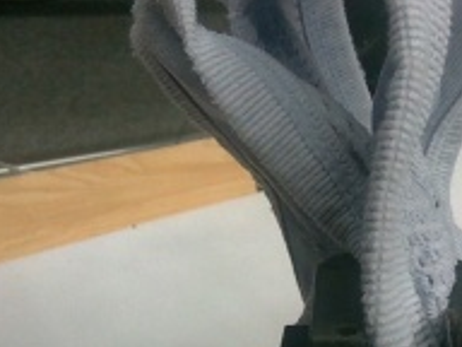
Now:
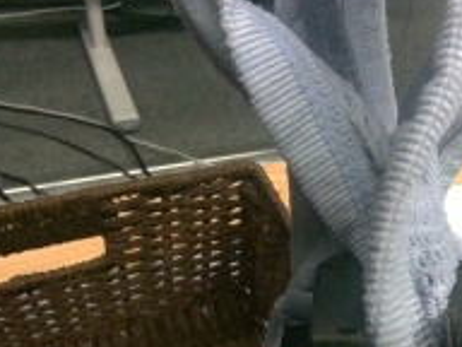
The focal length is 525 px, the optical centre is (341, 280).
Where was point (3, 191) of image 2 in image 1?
out of view
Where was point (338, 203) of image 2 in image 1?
moved
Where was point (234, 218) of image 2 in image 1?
out of view
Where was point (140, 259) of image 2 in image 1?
out of view
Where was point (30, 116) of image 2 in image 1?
out of view
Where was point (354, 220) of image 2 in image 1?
moved
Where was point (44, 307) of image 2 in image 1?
out of view
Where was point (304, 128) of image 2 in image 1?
moved
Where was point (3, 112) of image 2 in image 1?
out of view
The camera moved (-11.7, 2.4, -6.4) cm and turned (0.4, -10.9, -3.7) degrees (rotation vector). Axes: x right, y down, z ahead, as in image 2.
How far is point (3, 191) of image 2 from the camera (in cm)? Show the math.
In image 1: out of view, so can't triangulate
Estimated depth ≈ 117.6 cm
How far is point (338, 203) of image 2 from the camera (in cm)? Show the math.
In image 1: it moved, so can't triangulate
Estimated depth ≈ 9.5 cm
